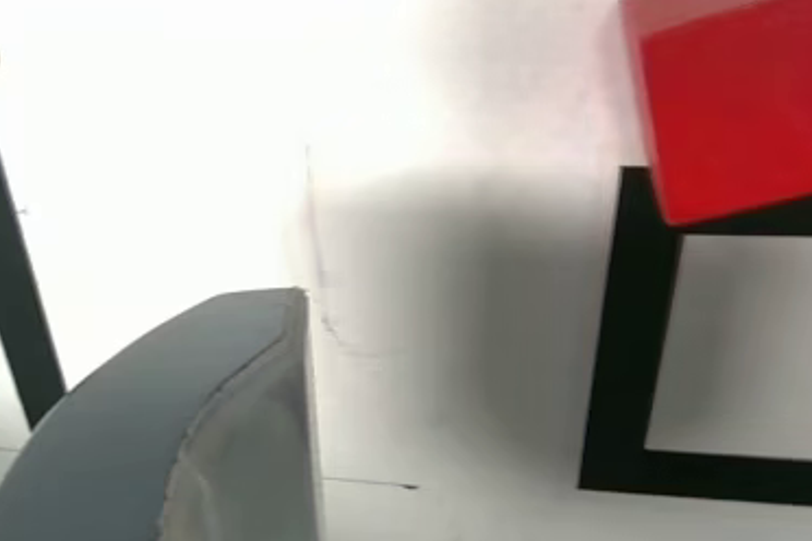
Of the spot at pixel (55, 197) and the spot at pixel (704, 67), the spot at pixel (55, 197) is lower.
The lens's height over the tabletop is 22 centimetres.
